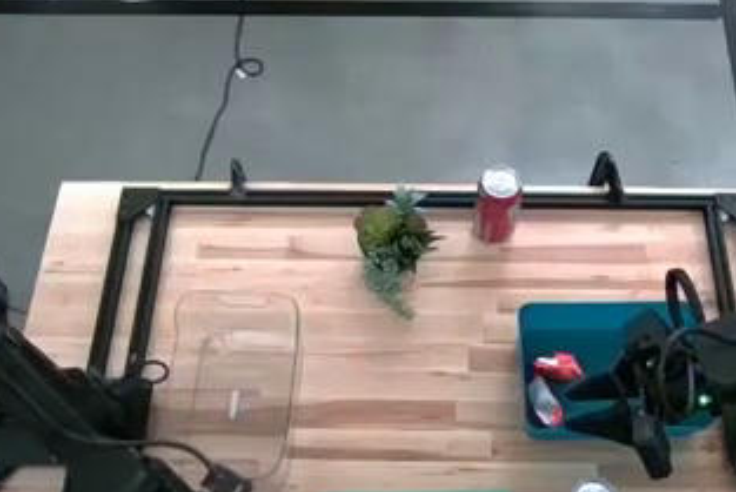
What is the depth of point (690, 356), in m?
0.703
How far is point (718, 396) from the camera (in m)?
0.686
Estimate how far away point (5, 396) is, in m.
0.658
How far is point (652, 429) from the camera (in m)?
0.659
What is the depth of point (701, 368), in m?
0.684
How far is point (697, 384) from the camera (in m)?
0.689
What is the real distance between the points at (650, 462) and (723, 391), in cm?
9.6
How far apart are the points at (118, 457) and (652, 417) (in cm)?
48.9
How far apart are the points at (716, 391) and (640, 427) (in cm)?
8.3
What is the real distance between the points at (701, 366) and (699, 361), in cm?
0.7
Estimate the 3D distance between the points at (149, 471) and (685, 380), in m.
0.505
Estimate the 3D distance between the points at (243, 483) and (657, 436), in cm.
47.9
